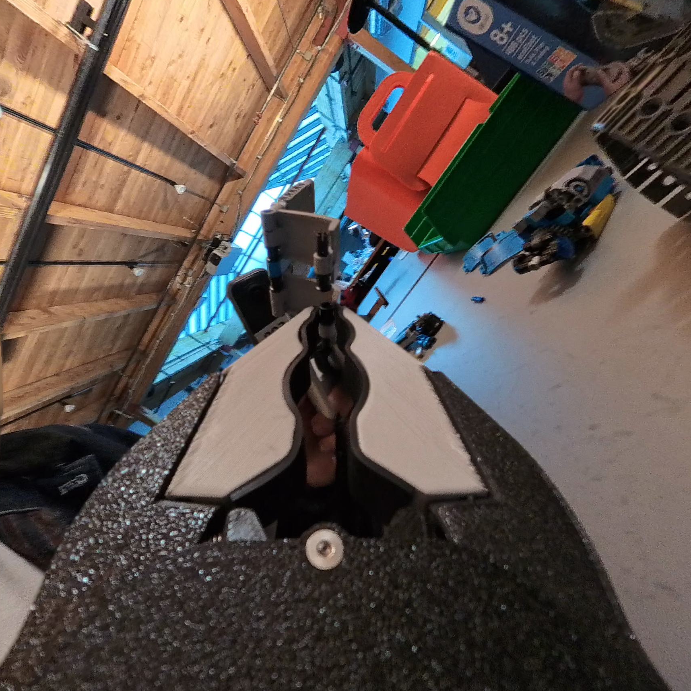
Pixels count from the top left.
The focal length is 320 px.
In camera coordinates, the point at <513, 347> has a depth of ten inches.
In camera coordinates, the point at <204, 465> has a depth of three inches.
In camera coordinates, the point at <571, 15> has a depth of fourteen inches.
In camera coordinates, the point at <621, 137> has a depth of five inches.
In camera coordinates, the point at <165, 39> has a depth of one hundred eleven inches.
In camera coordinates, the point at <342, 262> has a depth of one hundred eighty-seven inches.
